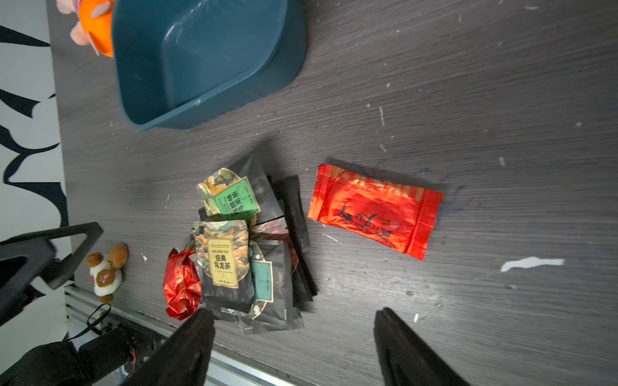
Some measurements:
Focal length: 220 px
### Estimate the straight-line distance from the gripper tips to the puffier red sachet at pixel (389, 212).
about 12 centimetres

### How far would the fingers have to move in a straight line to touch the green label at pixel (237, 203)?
about 16 centimetres

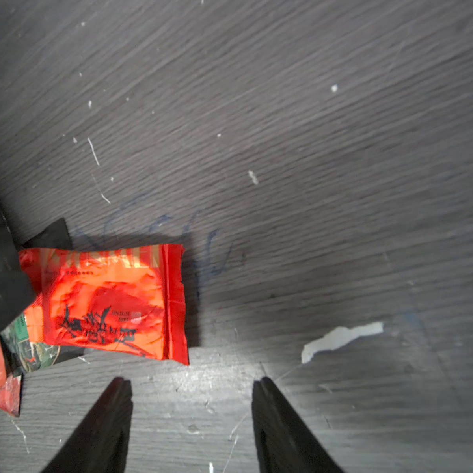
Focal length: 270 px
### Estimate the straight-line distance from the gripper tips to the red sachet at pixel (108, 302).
about 7 centimetres

